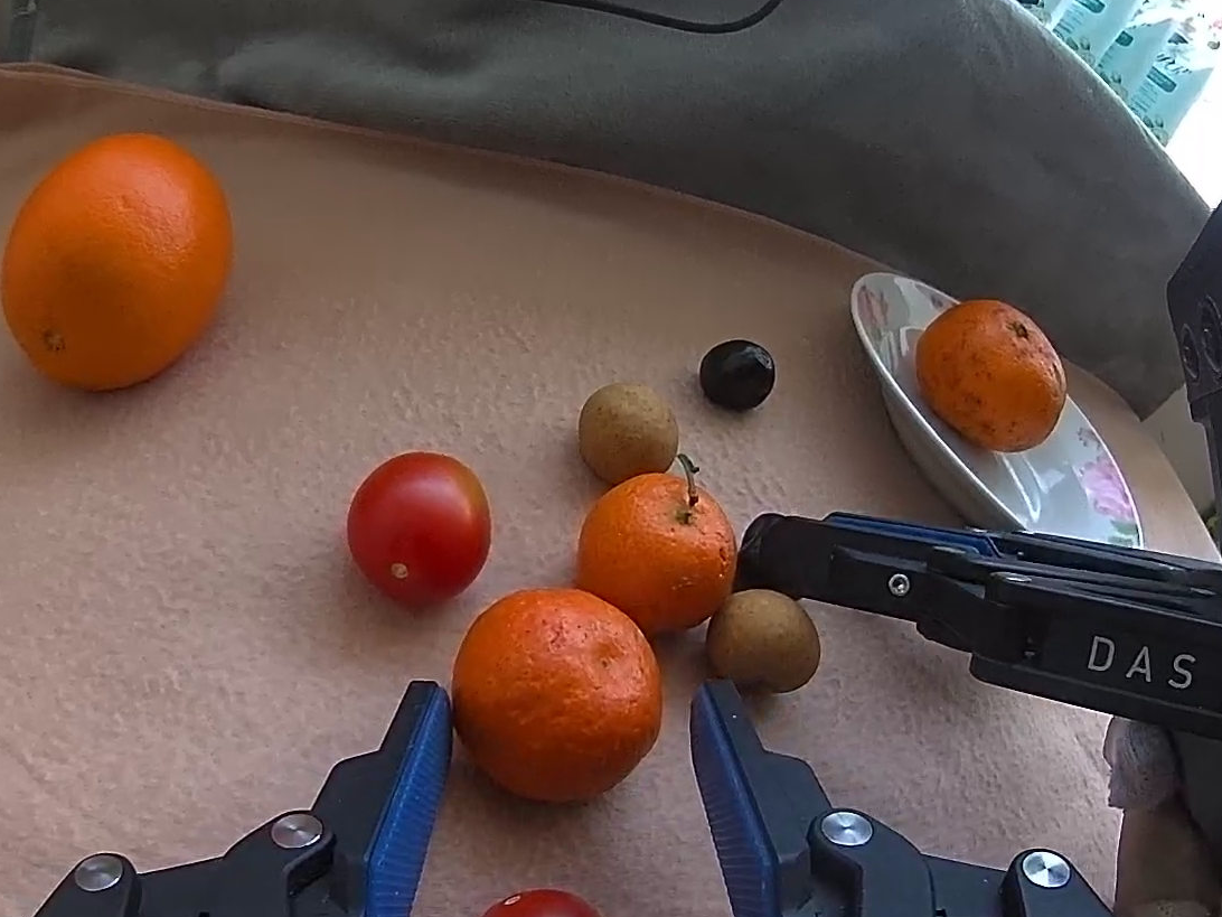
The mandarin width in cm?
3.9 cm
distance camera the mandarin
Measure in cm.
11.2 cm
